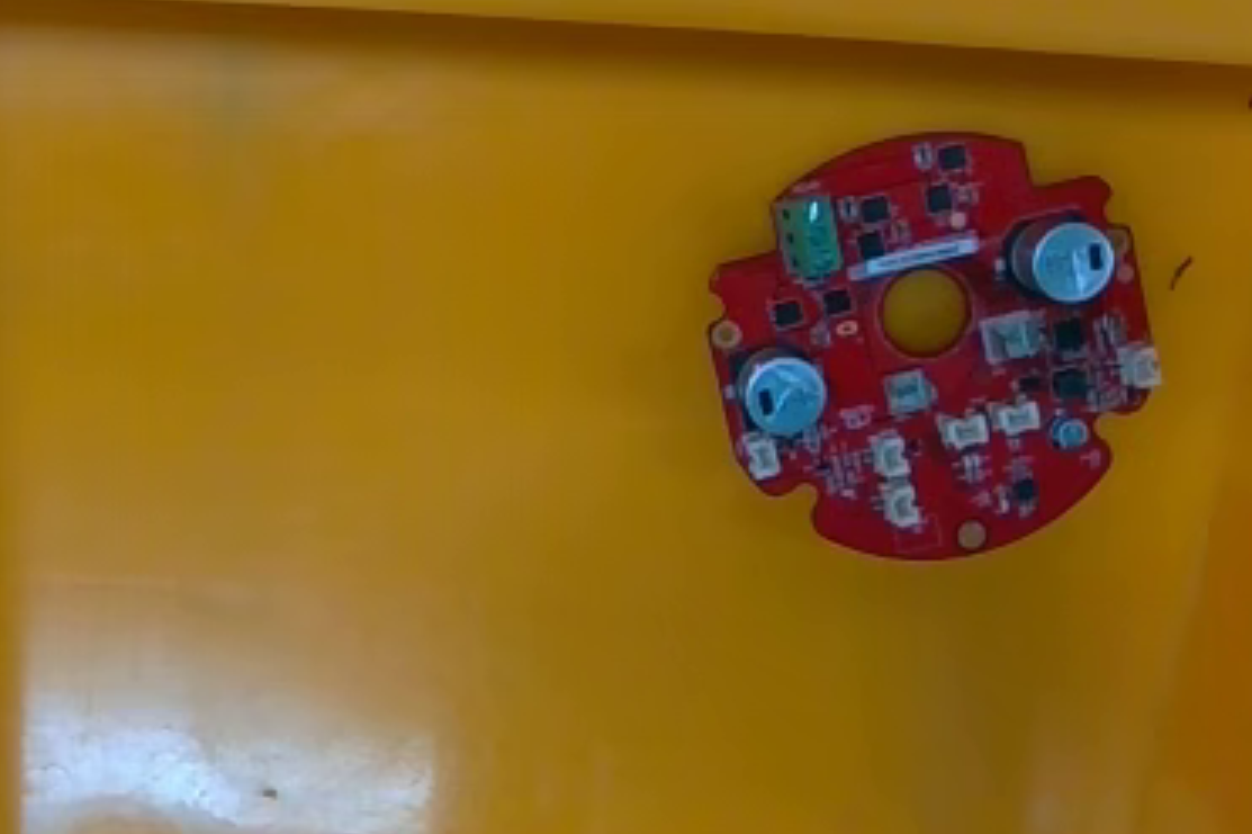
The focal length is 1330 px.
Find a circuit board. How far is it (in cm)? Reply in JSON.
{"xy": [933, 342], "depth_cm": 28.4}
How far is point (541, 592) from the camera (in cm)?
30.8
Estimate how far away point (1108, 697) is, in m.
0.32
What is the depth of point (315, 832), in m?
0.33
